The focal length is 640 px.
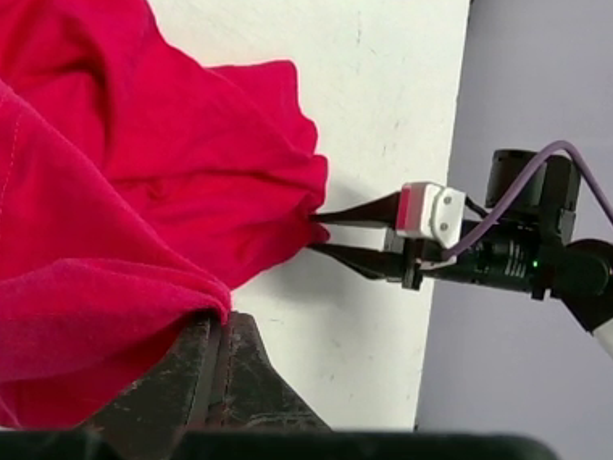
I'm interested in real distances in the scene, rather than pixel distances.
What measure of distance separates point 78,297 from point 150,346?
20mm

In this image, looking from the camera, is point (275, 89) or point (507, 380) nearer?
point (275, 89)

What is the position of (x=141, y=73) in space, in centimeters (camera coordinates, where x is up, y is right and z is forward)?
(10.5, -11.2, 42.2)

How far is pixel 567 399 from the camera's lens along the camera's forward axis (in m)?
0.832

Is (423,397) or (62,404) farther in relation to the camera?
(423,397)

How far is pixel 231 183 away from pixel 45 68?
0.187m

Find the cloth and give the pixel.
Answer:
(50, 186)

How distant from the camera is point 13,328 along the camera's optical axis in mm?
140

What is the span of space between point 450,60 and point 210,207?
1.753 feet

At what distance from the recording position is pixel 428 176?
0.850 metres

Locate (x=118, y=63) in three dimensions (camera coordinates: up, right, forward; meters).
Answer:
(0.102, -0.115, 0.382)

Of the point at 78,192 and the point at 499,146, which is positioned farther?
the point at 499,146

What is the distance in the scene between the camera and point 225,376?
10.0cm

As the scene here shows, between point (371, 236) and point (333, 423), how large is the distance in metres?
0.212

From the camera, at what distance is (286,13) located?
1.910 ft

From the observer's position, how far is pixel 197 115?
1.513 feet

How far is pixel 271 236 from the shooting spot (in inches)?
21.86

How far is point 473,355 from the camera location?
90.6cm
